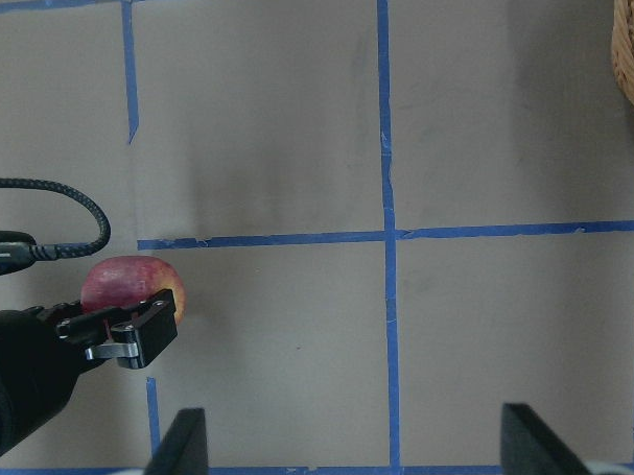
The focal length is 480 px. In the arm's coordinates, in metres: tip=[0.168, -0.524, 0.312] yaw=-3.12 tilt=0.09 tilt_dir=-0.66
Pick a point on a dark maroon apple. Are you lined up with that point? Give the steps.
Dark maroon apple: pixel (120, 281)
Spot straight below the gripper: (351, 290)
Gap right in the picture ≈ -0.184 m
Gap up in the picture ≈ 0.023 m
Picture right, in the arm's axes = (cos(yaw), sin(yaw)) = (cos(-3.12), sin(-3.12)) = (-1.000, -0.022)
Picture up, in the arm's axes = (-sin(yaw), cos(yaw)) = (0.022, -1.000)
Move = gap right × picture right + gap up × picture up = -0.184 × (-1.000, -0.022) + 0.023 × (0.022, -1.000) = (0.185, -0.019) m
New position = tip + move = (0.168, -0.524) + (0.185, -0.019) = (0.353, -0.543) m
Length of the move = √(0.185² + (-0.019)²) = 0.186 m
Lined up (within 0.02 m)? 0.186 ≥ 0.02, so no
